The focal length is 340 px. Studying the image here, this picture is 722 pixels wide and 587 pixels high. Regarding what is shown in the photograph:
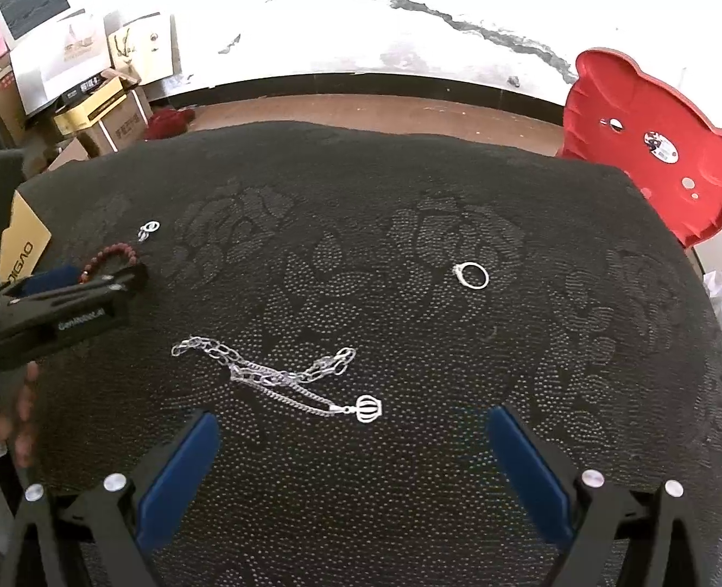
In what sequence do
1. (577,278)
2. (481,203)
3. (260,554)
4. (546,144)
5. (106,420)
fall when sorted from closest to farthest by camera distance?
(260,554) → (106,420) → (577,278) → (481,203) → (546,144)

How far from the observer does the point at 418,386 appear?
158 mm

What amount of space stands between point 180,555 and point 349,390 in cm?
12.7

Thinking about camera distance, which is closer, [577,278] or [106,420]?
[106,420]

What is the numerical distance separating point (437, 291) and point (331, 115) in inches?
47.88

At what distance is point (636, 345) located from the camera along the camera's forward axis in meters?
0.163

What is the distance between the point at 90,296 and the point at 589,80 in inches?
24.15

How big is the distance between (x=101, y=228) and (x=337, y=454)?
286 mm

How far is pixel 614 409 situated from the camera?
14.2 cm

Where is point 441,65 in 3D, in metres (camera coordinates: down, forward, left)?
(-0.941, 1.108, -0.330)

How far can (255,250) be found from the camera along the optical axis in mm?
209

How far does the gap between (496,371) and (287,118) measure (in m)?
1.310

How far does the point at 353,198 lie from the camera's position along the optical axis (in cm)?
23.1

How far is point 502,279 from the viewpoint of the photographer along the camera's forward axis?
0.626 ft

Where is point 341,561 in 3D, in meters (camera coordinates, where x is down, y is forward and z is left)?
(0.119, 0.113, 0.008)

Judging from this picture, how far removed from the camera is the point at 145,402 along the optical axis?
153 millimetres

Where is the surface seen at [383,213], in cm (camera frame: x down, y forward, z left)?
(-5.5, 22.2, -1.5)

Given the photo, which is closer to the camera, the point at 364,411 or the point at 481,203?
the point at 364,411

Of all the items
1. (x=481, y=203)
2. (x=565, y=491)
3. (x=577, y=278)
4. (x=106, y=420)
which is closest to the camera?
(x=565, y=491)

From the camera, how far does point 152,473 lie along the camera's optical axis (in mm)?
66

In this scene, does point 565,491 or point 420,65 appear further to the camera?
point 420,65

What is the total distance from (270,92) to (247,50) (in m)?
0.245

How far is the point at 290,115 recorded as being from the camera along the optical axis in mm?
1191
